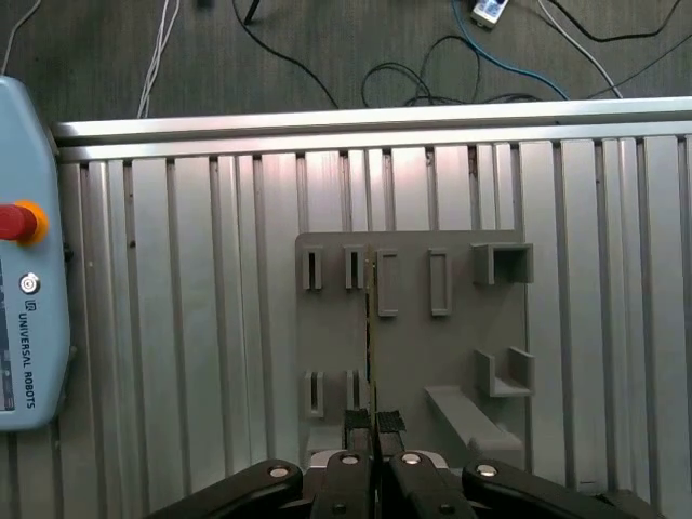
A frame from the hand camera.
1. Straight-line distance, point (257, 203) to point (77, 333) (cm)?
20.3 cm
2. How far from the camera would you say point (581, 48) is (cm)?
125.0 cm
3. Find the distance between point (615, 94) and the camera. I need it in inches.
49.1 in
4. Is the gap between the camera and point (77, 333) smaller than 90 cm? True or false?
true
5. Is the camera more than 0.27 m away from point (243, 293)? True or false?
true
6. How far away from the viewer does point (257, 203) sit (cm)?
39.4 cm
